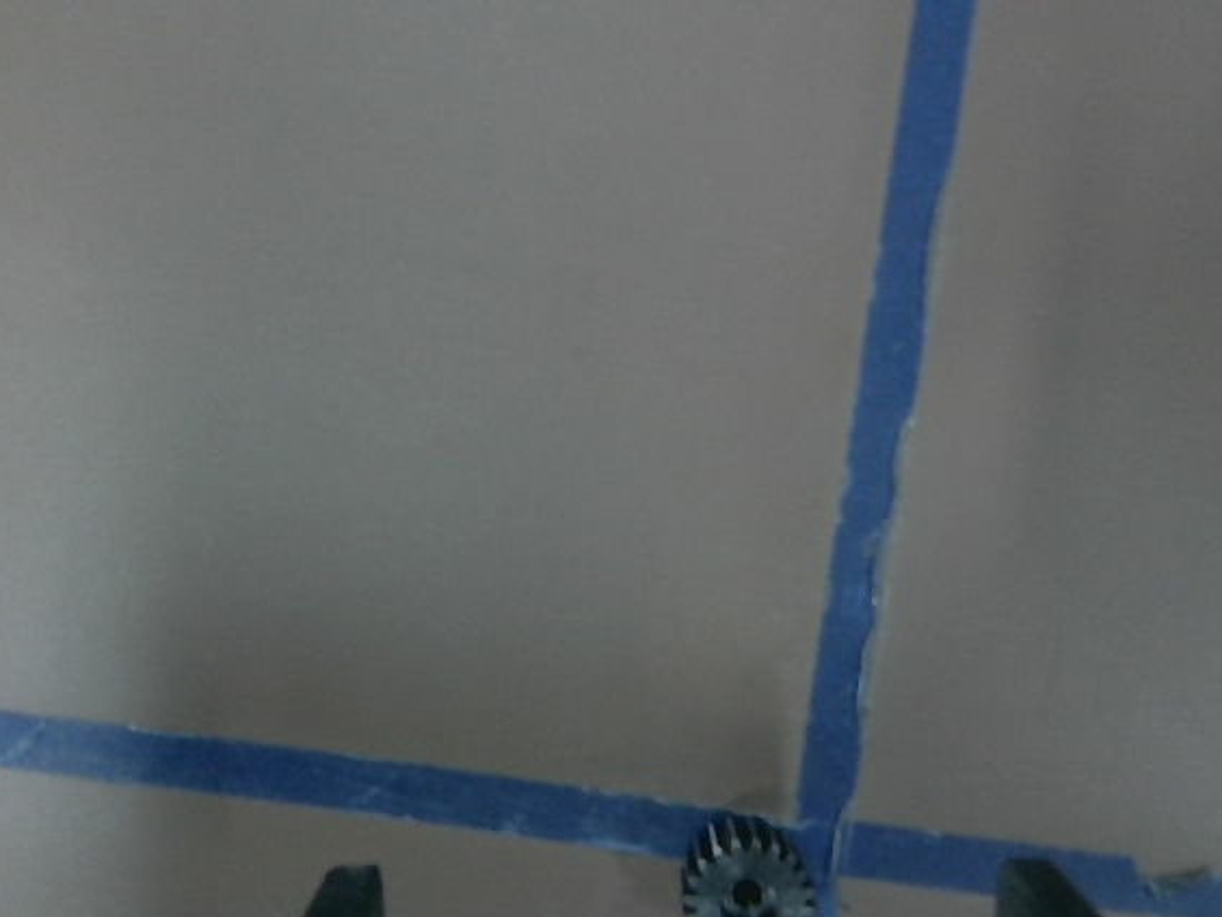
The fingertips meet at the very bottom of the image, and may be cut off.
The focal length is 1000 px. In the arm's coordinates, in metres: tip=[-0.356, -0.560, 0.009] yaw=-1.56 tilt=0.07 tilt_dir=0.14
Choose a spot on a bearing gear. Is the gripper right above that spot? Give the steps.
Bearing gear: at (745, 885)
Spot straight below the gripper: (678, 856)
Gap right in the picture: about 0.011 m
Gap up in the picture: about -0.004 m
Picture right, in the arm's axes = (cos(yaw), sin(yaw)) = (cos(-1.56), sin(-1.56)) = (0.011, -1.000)
Picture up, in the arm's axes = (-sin(yaw), cos(yaw)) = (1.000, 0.011)
Move = gap right * picture right + gap up * picture up = 0.011 * (0.011, -1.000) + (-0.004) * (1.000, 0.011) = (-0.004, -0.011) m
Goal = tip + move = (-0.356, -0.560) + (-0.004, -0.011) = (-0.360, -0.571) m
Length of the move = sqrt((-0.004)^2 + (-0.011)^2) = 0.012 m
Lined up (within 0.02 m)? 0.012 < 0.02, so yes
